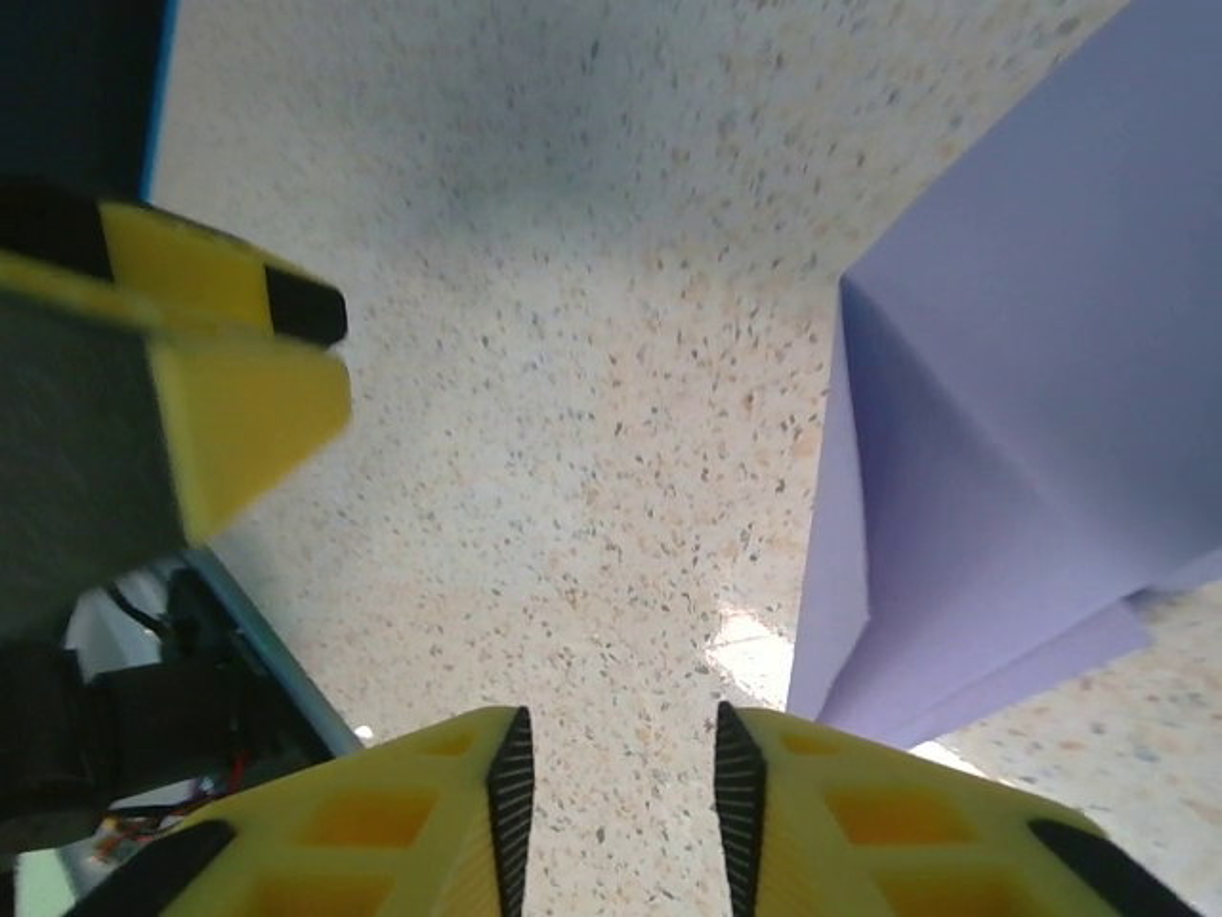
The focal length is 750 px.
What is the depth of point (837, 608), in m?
0.190
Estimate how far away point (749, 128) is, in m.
0.206
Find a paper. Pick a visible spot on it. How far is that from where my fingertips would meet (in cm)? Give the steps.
Where the fingertips would meet: at (624, 744), depth ≈ 9.3 cm
Paper: at (1028, 377), depth ≈ 16.2 cm
Ahead = object depth - fingertip depth = 16.2 - 9.3 = 6.9 cm
Right of the fingertips ≈ 8.9 cm
Down from the fingertips ≈ -5.4 cm
Total distance = √(ahead² + right² + down²) = √(6.9² + 8.9² + (-5.4)²) = 12.5 cm
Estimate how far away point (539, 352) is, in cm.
26.1
